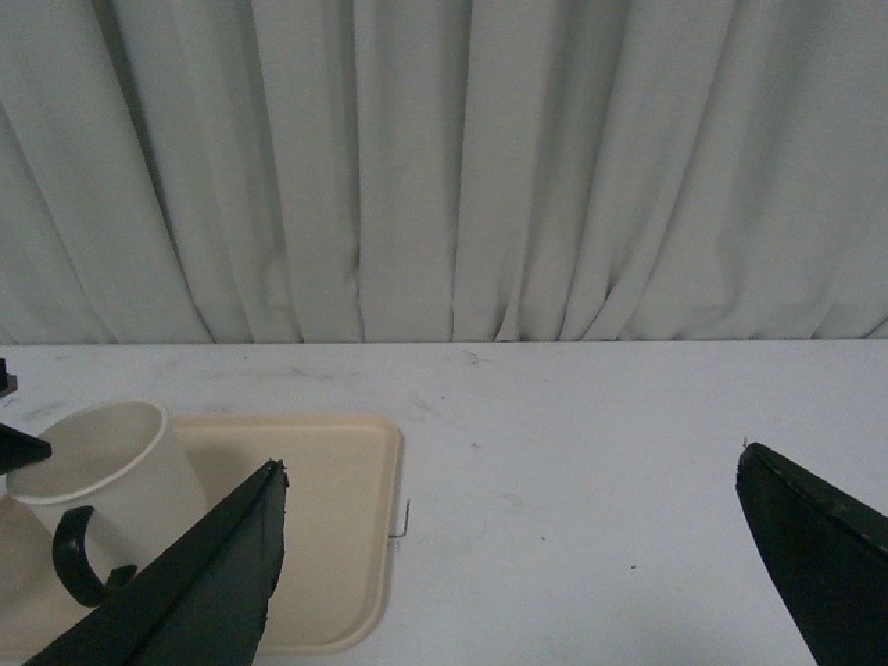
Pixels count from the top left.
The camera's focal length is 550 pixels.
(1) Is the handle at pixel x=75, y=572 past the 6 inches mark from the gripper's fingertips when measured in a straight line?
A. Yes
B. No
Solution: A
(2) Would moving the gripper left take it away from the mug at pixel x=118, y=491?
A. Yes
B. No
Solution: B
(3) To move toward the mug at pixel x=118, y=491, should the gripper go up or down in the image?
A. down
B. up
Solution: A
